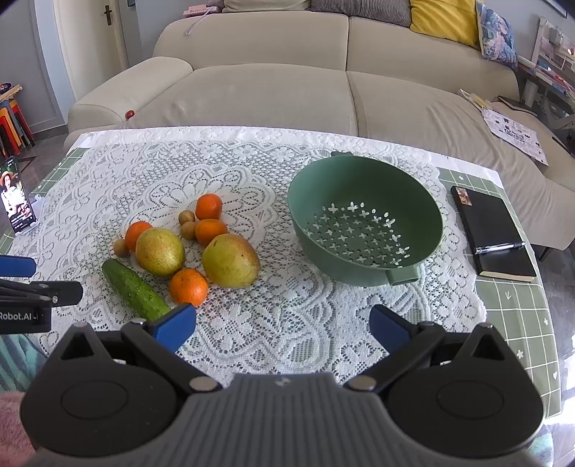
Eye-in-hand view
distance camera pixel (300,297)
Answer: Maybe 0.320 m.
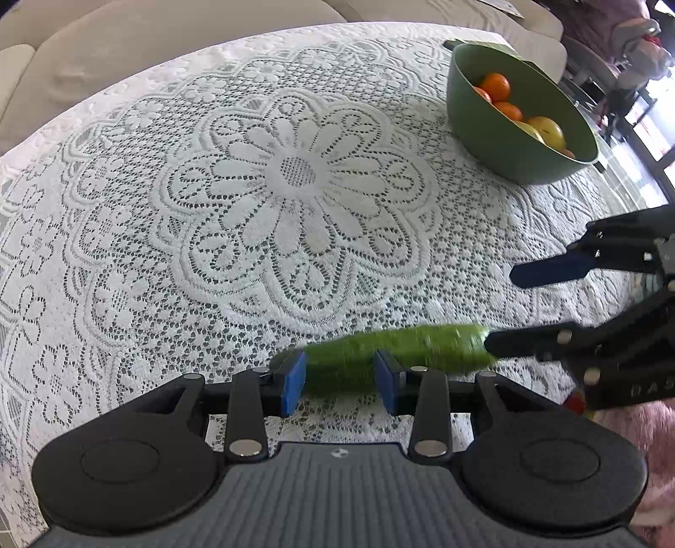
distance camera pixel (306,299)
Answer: Maybe 0.219 m.
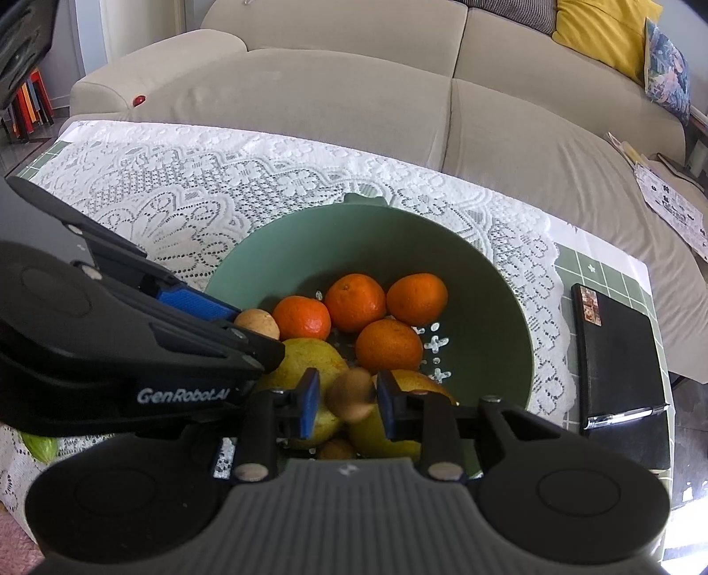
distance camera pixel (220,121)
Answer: Maybe 0.499 m.
